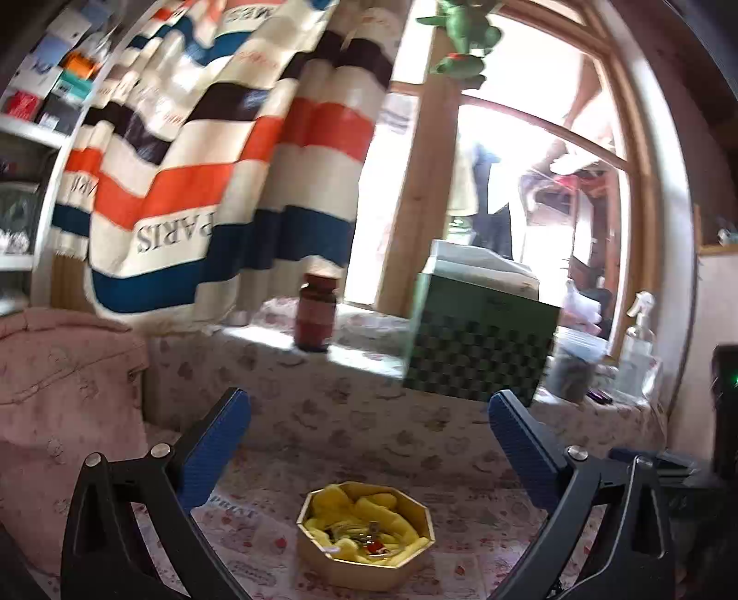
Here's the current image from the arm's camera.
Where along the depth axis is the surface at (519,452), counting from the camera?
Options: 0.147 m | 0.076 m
0.076 m
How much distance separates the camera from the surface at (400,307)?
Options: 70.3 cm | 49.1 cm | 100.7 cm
49.1 cm
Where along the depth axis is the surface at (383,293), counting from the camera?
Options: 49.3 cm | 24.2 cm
49.3 cm
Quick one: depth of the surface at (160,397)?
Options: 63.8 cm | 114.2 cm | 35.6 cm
35.6 cm
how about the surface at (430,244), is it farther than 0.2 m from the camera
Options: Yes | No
Yes
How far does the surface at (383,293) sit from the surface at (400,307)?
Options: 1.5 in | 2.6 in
1.5 in
